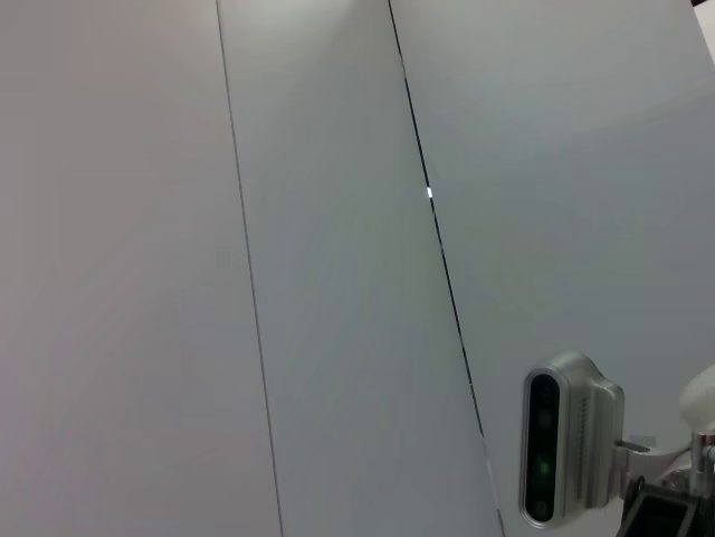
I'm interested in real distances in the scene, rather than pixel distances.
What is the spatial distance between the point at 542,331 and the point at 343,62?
0.421 metres

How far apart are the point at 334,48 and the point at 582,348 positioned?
0.478m

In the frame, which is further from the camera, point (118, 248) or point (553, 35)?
point (553, 35)

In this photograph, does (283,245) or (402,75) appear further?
(402,75)

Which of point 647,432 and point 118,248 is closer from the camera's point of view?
point 118,248

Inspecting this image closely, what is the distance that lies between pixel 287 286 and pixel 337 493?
7.90 inches

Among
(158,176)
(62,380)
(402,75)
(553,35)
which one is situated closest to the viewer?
(62,380)

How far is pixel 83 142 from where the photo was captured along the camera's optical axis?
515mm

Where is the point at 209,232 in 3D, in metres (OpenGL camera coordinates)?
(-0.123, 0.034, -0.597)

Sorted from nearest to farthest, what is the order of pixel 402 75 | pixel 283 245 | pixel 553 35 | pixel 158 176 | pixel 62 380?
pixel 62 380 < pixel 158 176 < pixel 283 245 < pixel 553 35 < pixel 402 75

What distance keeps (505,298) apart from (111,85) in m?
0.544

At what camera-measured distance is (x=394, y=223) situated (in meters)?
0.864

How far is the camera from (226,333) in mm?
578

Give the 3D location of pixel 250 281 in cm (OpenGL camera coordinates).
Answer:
(-9.1, -0.9, -62.4)

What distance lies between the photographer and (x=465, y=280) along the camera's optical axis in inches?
36.06

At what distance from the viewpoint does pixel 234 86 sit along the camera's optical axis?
0.681m

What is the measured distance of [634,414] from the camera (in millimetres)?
792

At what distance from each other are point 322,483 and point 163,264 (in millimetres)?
248

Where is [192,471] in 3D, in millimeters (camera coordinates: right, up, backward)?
(-117, -149, -510)

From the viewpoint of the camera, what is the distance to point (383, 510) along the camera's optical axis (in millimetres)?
688

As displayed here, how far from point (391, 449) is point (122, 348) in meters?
0.343

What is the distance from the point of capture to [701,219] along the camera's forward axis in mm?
752

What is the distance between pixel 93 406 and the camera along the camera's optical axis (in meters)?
0.461
